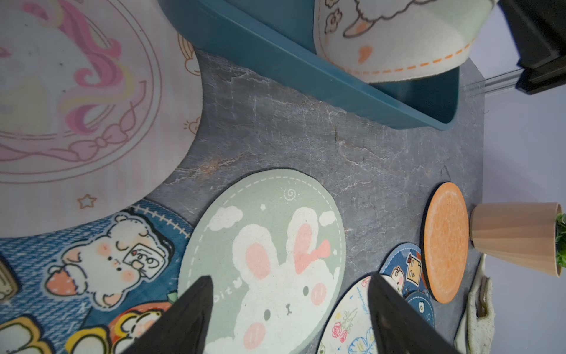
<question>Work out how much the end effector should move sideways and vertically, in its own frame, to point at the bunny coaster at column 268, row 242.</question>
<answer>left 1.5 cm, then down 5.1 cm</answer>
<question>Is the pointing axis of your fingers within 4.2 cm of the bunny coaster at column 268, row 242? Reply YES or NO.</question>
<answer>NO</answer>
